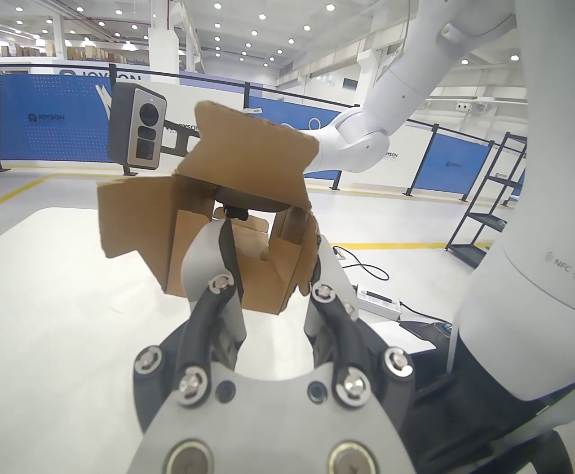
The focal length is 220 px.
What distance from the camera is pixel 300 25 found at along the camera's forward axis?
4.656m

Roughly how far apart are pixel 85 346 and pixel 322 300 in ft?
1.045

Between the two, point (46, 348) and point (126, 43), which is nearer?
point (46, 348)

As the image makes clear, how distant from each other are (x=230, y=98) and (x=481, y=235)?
331.0 cm

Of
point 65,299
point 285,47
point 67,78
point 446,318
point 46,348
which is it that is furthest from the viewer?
point 285,47

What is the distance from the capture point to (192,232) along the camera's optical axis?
0.123 metres

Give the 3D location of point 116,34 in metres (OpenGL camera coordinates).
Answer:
(-3.154, 4.130, -3.850)

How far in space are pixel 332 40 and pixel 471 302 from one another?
677.0 centimetres

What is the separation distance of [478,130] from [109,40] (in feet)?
25.062

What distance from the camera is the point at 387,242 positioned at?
202.4cm

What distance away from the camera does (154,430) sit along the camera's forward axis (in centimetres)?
4.9

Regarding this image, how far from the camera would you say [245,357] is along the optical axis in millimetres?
279

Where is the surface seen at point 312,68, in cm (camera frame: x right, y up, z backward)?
(97.3, 444.4, -536.1)

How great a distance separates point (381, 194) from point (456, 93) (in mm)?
3611

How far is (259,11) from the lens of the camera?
4.222 meters

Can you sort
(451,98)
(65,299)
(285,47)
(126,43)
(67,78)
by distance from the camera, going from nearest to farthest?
1. (65,299)
2. (67,78)
3. (126,43)
4. (451,98)
5. (285,47)

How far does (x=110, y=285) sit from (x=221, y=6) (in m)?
6.213

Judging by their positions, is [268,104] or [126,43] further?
[126,43]

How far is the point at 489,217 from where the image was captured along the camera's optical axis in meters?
1.919

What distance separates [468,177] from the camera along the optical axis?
367.6cm

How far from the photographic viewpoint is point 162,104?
18.4 centimetres

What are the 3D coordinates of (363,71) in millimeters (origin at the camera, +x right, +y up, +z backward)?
(2005, 3834, -4643)

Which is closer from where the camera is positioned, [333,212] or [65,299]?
[65,299]
